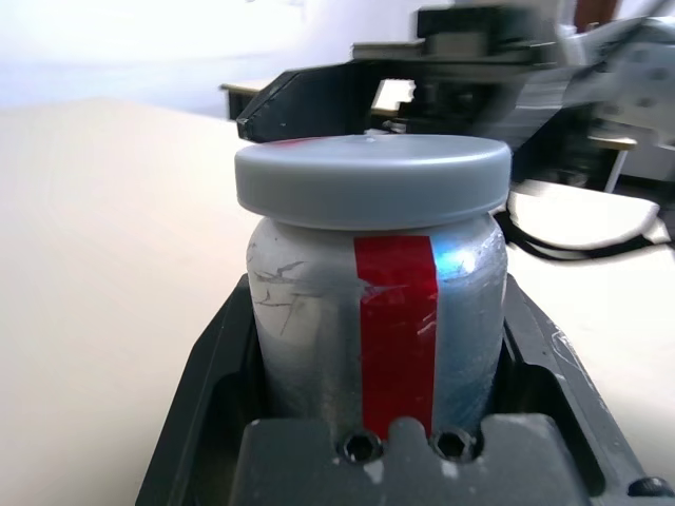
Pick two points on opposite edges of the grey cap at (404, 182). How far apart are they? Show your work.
Real size ≈ 5.3 cm
Opposite edges: (236, 182), (508, 182)
Apparent size = 508 - 236 = 272 px
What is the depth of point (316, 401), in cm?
8.3
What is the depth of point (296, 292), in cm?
7.7
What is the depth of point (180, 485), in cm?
6.2
